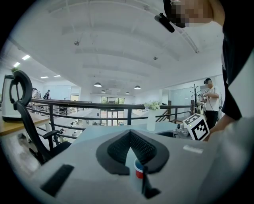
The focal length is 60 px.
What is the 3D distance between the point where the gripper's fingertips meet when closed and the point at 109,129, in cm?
60.6

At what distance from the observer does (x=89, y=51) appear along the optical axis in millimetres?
2326

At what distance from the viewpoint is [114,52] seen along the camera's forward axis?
8.738 feet

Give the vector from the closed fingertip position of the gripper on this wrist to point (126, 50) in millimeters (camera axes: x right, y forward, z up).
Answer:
(-112, 2420, 2640)

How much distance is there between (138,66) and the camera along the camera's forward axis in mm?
3734

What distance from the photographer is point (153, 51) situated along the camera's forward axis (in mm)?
2398

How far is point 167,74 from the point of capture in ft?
11.731

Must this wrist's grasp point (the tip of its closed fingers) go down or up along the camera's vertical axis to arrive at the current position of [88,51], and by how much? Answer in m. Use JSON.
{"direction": "up", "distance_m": 2.707}

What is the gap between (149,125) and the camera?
0.619 meters

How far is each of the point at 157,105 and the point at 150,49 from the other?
3187 millimetres

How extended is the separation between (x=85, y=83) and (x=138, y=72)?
4.715 metres

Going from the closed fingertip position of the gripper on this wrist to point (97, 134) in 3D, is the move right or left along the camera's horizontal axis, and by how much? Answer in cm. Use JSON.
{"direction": "left", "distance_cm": 28.9}

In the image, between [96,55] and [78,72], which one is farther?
[78,72]

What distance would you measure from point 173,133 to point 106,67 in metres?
4.879

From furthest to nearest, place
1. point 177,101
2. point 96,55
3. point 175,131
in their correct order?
point 177,101, point 96,55, point 175,131

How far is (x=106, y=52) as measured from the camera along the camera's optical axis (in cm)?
263.2

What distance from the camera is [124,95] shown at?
6368 mm

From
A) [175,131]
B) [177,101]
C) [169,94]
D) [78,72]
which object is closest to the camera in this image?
[175,131]

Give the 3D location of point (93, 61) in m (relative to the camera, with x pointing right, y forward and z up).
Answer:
(-2.306, 3.164, 2.577)

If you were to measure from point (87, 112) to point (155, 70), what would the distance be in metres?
6.781

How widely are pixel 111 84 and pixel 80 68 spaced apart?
3.165m

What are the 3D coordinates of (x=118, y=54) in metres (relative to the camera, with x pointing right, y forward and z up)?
(-0.553, 2.814, 2.587)

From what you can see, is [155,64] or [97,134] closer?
[97,134]

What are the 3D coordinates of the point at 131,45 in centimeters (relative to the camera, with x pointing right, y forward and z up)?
(14.6, 221.4, 259.2)

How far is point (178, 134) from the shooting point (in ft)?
0.513

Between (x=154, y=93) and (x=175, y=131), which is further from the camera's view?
(x=154, y=93)

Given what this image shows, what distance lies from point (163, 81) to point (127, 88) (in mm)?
3695
